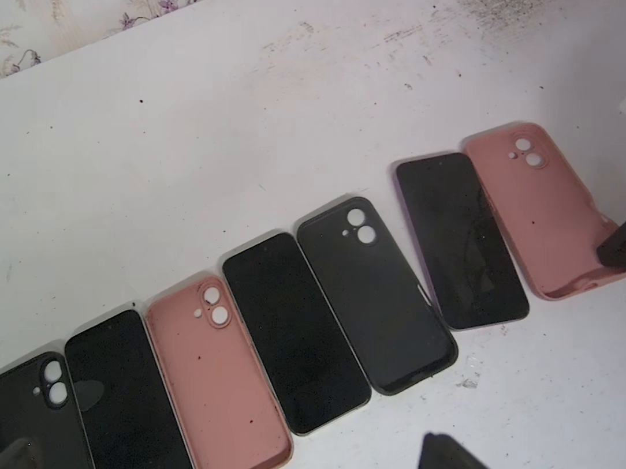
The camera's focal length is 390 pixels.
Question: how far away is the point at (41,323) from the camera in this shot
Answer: 30.4 centimetres.

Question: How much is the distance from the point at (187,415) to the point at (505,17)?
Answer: 50.8 centimetres.

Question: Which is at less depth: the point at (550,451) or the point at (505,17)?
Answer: The point at (550,451).

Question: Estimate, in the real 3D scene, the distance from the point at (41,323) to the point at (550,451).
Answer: 41.6 centimetres.

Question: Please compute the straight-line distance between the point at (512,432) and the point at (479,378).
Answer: 3.9 centimetres.

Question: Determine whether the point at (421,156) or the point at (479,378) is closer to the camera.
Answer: The point at (479,378).

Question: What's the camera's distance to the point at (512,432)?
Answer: 32.9 centimetres.

